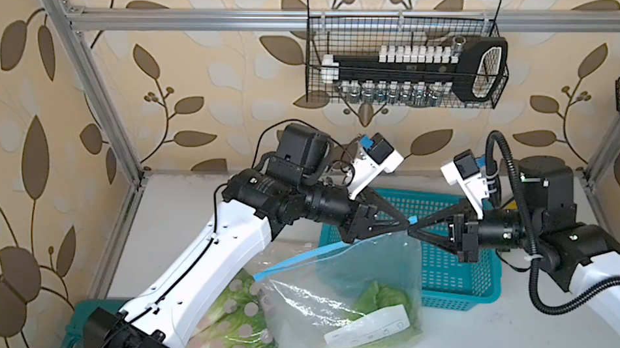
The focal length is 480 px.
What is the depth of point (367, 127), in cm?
116.1
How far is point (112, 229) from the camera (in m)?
1.189
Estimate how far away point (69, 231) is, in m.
0.996
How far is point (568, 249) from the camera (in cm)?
57.4
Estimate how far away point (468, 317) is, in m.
0.967
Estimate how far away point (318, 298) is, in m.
0.764
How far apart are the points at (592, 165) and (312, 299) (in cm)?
87.7
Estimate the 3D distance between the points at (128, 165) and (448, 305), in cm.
86.0
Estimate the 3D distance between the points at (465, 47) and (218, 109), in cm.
57.9
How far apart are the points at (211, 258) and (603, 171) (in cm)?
109.0
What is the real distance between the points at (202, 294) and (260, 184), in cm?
15.2
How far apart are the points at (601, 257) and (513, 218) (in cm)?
12.7
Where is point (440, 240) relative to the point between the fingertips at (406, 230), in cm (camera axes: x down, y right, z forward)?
1.5, 4.9, -0.7
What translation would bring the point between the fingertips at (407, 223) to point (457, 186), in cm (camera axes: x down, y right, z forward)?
-5.0, 6.0, -5.2
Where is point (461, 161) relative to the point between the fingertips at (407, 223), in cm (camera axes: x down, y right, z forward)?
-8.4, 6.3, -6.0
